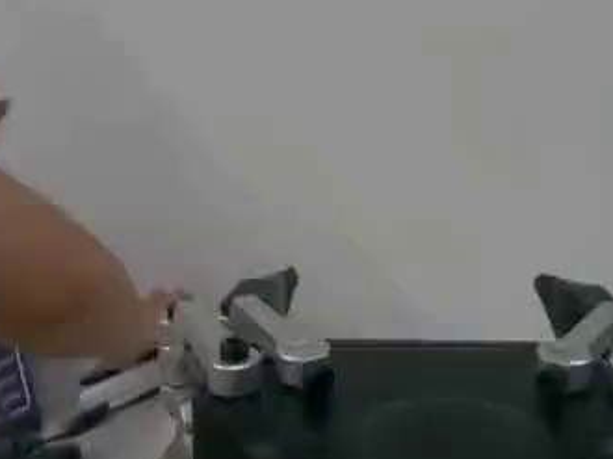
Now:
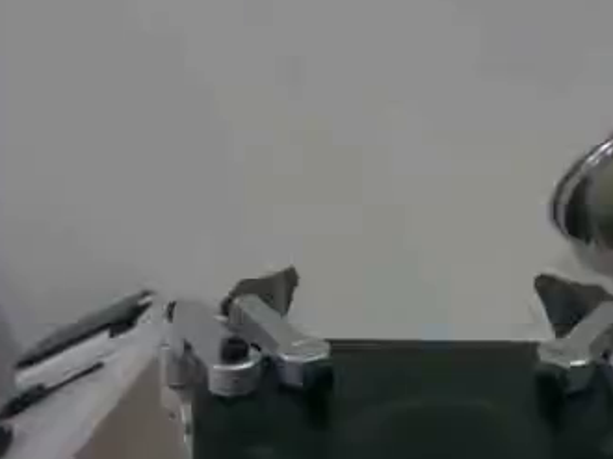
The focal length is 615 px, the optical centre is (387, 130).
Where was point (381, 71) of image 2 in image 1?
[448, 101]
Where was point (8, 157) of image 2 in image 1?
[79, 176]
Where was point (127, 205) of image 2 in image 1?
[191, 227]
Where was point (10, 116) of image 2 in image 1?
[82, 137]
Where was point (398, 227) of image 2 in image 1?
[460, 258]
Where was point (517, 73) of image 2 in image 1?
[586, 105]
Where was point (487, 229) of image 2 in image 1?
[551, 263]
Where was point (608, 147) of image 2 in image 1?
out of view
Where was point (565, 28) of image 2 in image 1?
out of view
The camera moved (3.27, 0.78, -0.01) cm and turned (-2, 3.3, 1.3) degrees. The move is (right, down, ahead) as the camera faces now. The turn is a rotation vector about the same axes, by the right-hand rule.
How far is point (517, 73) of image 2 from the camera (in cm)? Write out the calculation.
In image 1: (586, 105)
Lens distortion: small
Corrected for the turn = (586, 105) rotated by (2, -3.3, -1.3) degrees = (547, 80)
Shift in x = 547 - 517 = 30 px
Pixels from centre = 547 - 387 = 160 px
Depth = (focal length × move right - pixels from centre × move ahead) / shift = (615 × 3.27 - 160 × (-0.01)) / 30 = (2011.05 - (-1.6)) / 30 = 2012.65 / 30 = 67.1 cm
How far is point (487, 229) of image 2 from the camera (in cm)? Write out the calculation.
In image 1: (551, 263)
Lens distortion: small
Corrected for the turn = (551, 263) rotated by (2, -3.3, -1.3) degrees = (515, 236)
Shift in x = 515 - 487 = 28 px
Pixels from centre = 515 - 387 = 128 px
Depth = (focal length × move right - pixels from centre × move ahead) / shift = (615 × 3.27 - 128 × (-0.01)) / 28 = (2011.05 - (-1.28)) / 28 = 2012.33 / 28 = 71.9 cm
